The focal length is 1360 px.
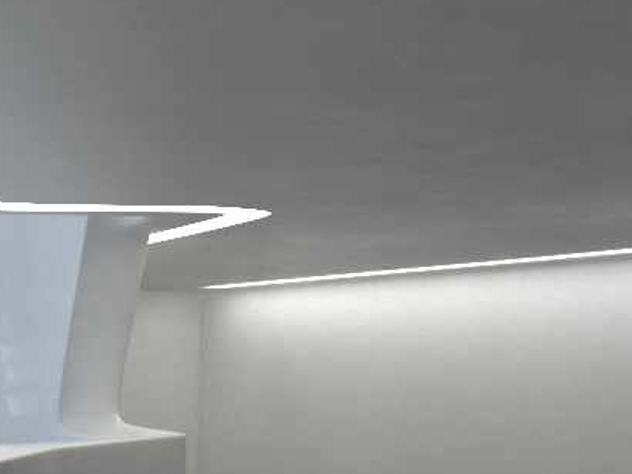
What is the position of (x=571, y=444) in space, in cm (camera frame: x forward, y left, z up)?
(1851, -337, -277)

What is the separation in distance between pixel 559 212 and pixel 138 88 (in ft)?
23.0

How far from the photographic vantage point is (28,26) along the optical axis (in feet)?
19.2

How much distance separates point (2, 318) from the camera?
1719cm

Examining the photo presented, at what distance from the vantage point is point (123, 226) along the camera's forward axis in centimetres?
1412

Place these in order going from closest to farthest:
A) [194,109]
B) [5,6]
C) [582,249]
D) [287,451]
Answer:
1. [5,6]
2. [194,109]
3. [582,249]
4. [287,451]

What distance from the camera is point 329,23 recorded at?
243 inches

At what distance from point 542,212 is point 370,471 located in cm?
878

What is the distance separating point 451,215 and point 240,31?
756 cm

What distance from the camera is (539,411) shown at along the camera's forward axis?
18940 millimetres

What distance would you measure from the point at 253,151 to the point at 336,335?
41.5 ft

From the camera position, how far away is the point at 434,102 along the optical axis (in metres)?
8.15

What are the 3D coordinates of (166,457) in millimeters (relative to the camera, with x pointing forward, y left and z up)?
(13405, 1478, -2199)

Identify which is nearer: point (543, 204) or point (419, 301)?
point (543, 204)

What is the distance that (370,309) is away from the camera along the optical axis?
21423 mm

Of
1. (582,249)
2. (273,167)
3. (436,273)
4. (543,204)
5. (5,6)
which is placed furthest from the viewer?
(436,273)

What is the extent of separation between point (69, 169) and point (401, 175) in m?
2.75

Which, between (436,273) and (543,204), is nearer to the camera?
(543,204)

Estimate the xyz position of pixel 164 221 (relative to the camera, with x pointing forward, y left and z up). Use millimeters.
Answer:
(13619, 1508, 158)

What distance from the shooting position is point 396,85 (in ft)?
24.9

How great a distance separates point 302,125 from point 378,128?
0.56 meters

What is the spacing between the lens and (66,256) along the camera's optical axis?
48.6 ft
